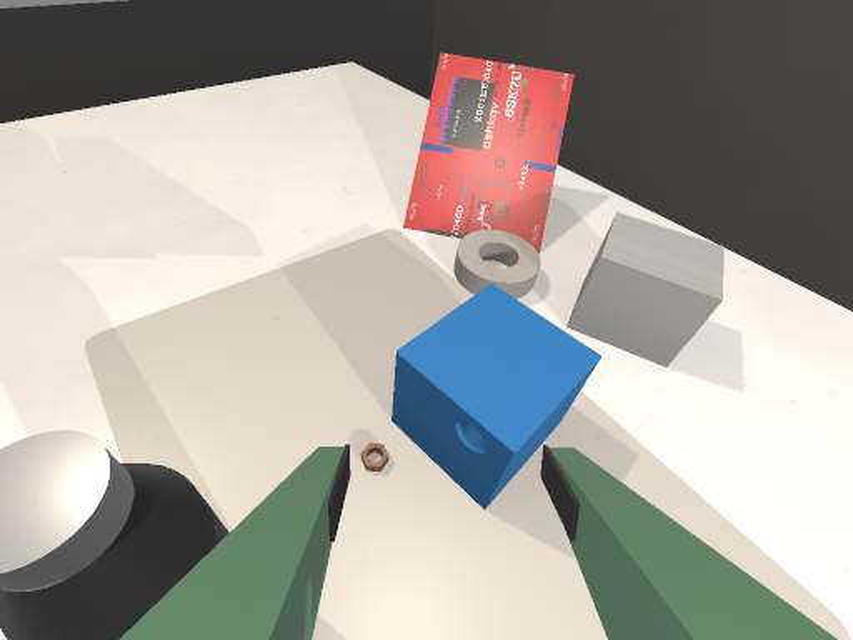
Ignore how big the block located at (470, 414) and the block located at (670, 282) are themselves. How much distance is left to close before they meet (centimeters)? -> 7.3
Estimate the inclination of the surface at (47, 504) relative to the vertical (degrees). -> 90
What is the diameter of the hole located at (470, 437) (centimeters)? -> 1.8
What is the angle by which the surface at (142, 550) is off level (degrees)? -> 66
